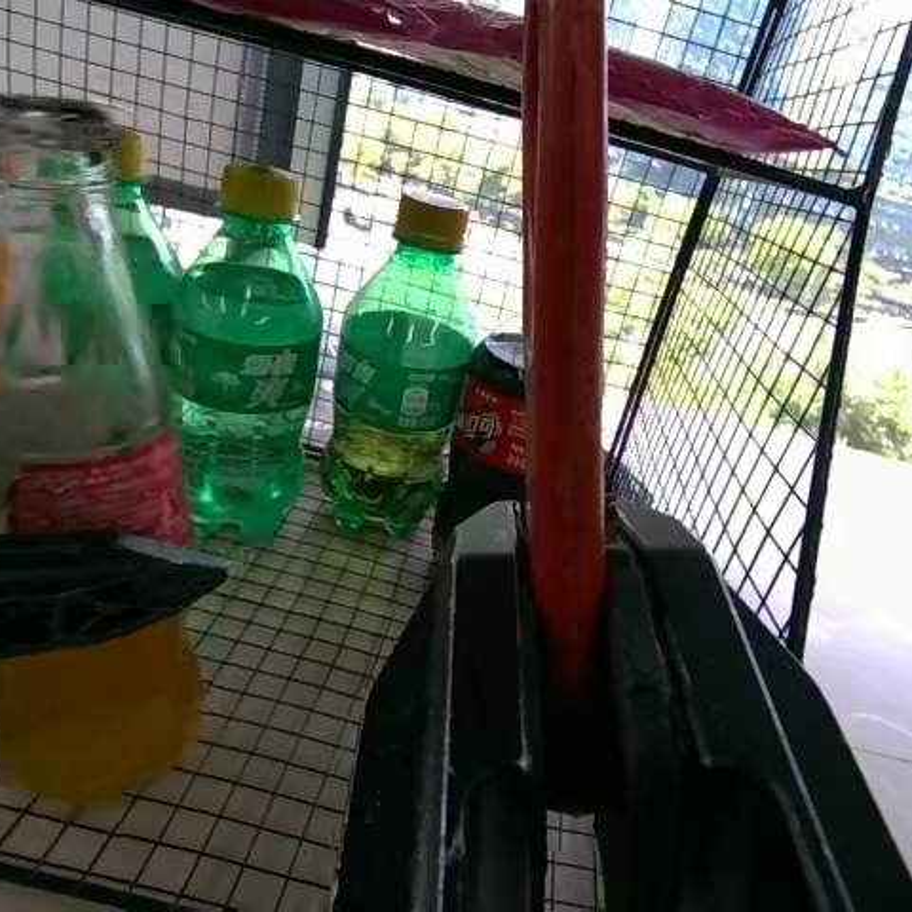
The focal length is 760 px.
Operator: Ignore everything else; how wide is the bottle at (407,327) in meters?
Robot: 0.056 m
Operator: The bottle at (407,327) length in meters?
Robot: 0.160 m
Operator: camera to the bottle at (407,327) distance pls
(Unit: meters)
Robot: 0.323 m
